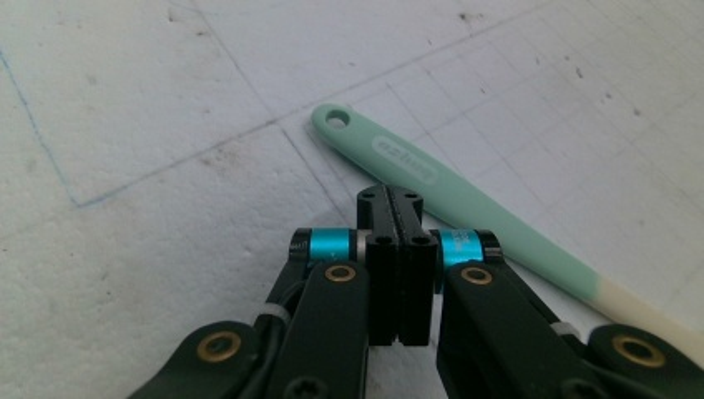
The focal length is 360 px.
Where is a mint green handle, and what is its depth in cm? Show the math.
Position in the image: (397, 162)
Edges: (316, 110), (595, 293)
Size in pixels = sqrt((595 - 316)^2 + (293 - 110)^2) = 334 px
True size ≈ 10.5 cm
Depth = focal length * true size / size in pixels = 360 * 10.5 / 334 = 11.3 cm
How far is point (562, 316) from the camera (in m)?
0.105
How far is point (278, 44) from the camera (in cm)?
13.8
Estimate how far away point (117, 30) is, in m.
0.127
